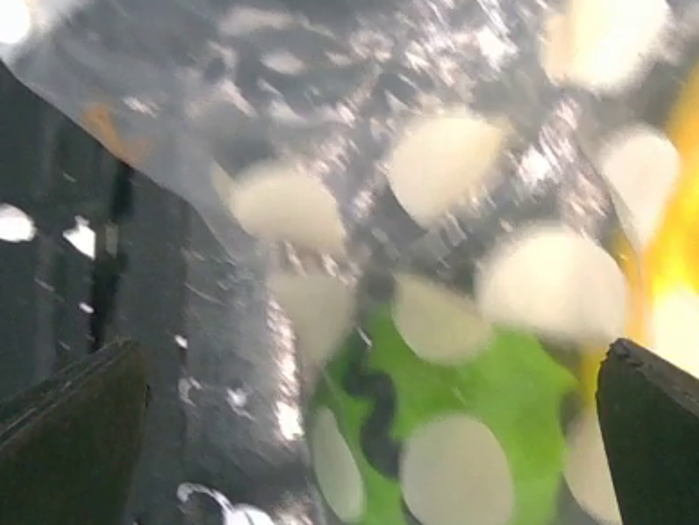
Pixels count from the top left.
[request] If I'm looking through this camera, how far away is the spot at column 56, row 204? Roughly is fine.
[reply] 29cm.
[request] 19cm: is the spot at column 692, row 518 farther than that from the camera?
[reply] No.
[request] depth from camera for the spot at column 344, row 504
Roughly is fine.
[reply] 20cm.
